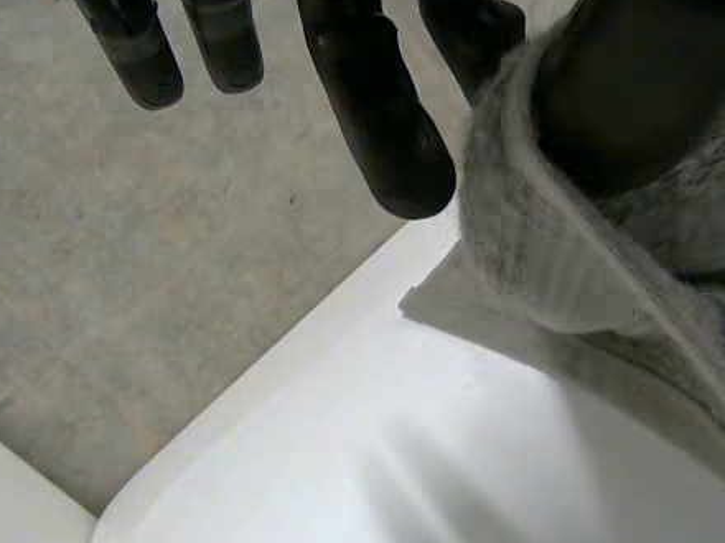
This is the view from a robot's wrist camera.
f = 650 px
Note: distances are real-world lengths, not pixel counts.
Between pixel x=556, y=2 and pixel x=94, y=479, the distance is 71.3cm.
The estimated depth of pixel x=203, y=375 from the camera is 68.4cm.
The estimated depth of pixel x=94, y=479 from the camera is 67.2cm.
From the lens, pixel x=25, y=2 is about 60.6cm away.
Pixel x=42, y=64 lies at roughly 61.5cm from the camera.
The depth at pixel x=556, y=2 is 72.0cm.
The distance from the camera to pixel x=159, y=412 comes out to 67.9cm.
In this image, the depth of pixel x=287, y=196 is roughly 68.0cm.
